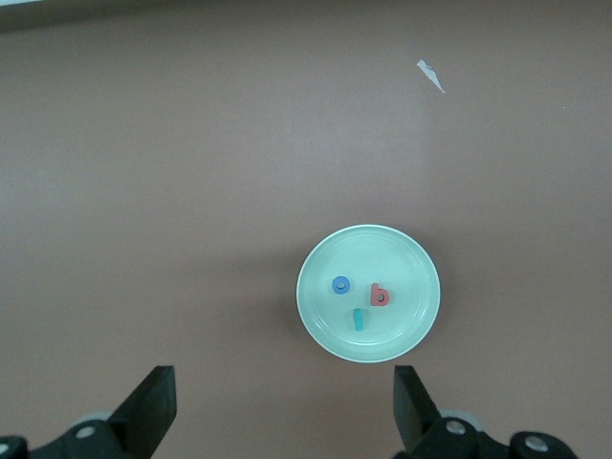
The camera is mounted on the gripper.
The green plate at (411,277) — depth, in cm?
52.0
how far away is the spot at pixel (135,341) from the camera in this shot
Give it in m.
0.570
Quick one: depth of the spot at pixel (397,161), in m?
0.511
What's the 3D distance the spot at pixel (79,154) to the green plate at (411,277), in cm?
51.3
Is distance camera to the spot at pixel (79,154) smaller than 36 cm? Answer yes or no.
No.
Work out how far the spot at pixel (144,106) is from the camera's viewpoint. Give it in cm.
52.5
